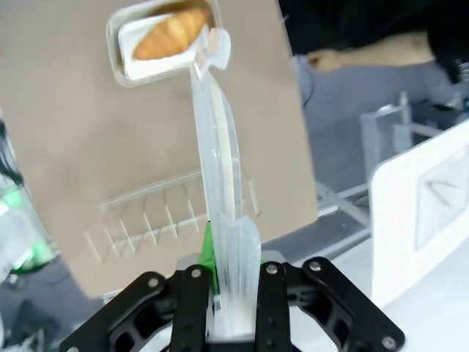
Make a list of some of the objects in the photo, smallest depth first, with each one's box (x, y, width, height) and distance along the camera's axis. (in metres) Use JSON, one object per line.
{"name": "clear plastic container", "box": [106, 0, 116, 87], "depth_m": 0.366}
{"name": "croissant", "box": [133, 9, 74, 51], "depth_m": 0.385}
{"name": "white wire rack", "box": [84, 170, 176, 93], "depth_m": 0.508}
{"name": "clear plastic container", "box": [360, 93, 53, 85], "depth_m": 1.611}

